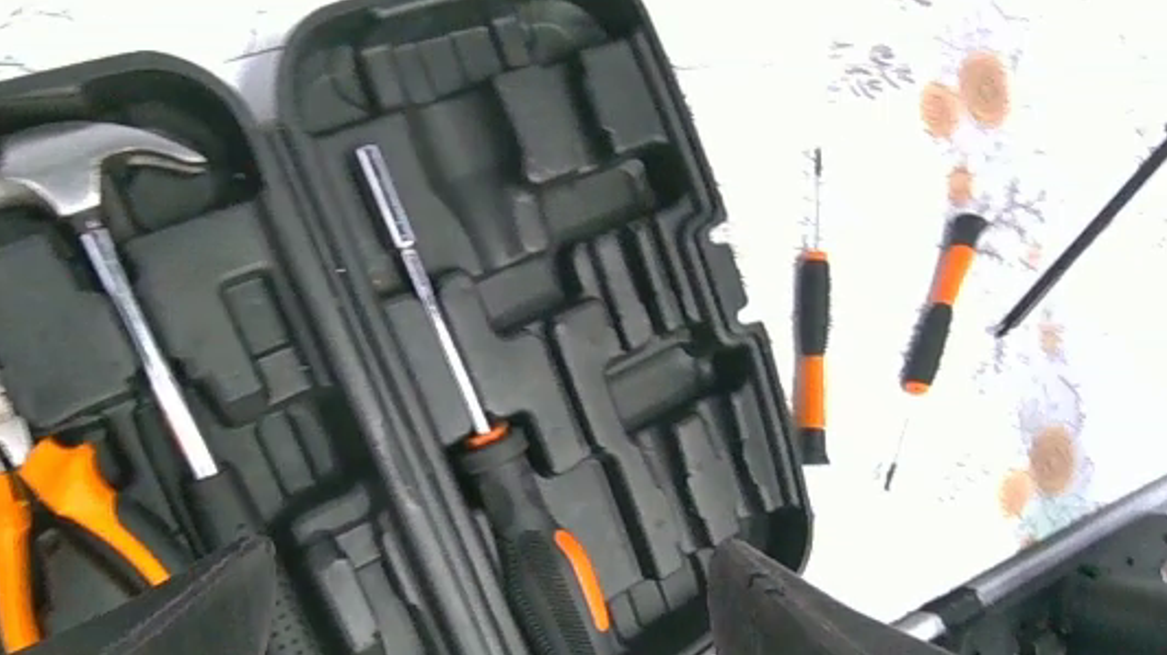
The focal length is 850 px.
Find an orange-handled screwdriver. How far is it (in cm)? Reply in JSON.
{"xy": [813, 266], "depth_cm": 37.5}
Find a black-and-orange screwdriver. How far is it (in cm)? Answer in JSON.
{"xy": [555, 590], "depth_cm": 29.0}
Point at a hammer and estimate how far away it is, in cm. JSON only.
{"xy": [49, 167], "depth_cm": 22.9}
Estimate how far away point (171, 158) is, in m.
0.244
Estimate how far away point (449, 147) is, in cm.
29.1
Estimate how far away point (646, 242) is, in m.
0.314
